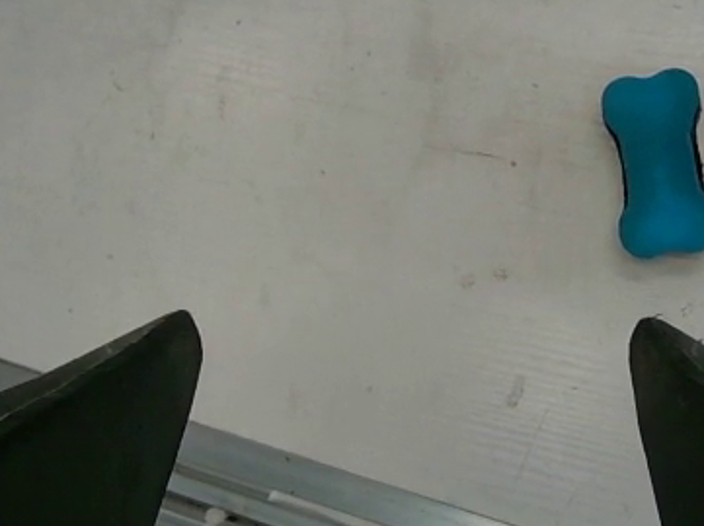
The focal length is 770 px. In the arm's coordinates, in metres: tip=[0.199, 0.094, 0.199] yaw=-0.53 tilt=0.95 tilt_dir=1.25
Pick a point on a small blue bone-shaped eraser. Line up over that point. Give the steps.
Small blue bone-shaped eraser: pixel (650, 115)
Going straight down, the gripper lands at: (556, 297)
Error right in the image ≈ 0.040 m
Error up in the image ≈ 0.071 m
Image right, in the arm's axes = (cos(yaw), sin(yaw)) = (cos(-0.53), sin(-0.53)) = (0.863, -0.506)
Image up, in the arm's axes = (-sin(yaw), cos(yaw)) = (0.506, 0.863)
Move = error right × image right + error up × image up = 0.040 × (0.863, -0.506) + 0.071 × (0.506, 0.863) = (0.070, 0.041) m
Target = tip + move = (0.199, 0.094) + (0.070, 0.041) = (0.269, 0.135) m
Length of the move = √(0.070² + 0.041²) = 0.081 m
Already lined up (within 0.02 m)? 0.081 ≥ 0.02, so no
